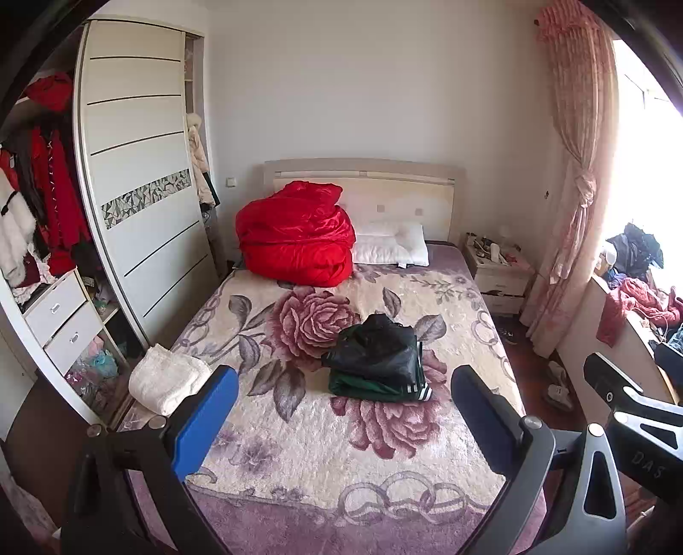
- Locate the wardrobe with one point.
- (137, 192)
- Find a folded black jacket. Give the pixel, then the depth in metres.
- (376, 348), 0.90m
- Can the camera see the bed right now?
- yes
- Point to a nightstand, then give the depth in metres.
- (497, 273), 1.69m
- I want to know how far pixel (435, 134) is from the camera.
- Depth: 1.65m.
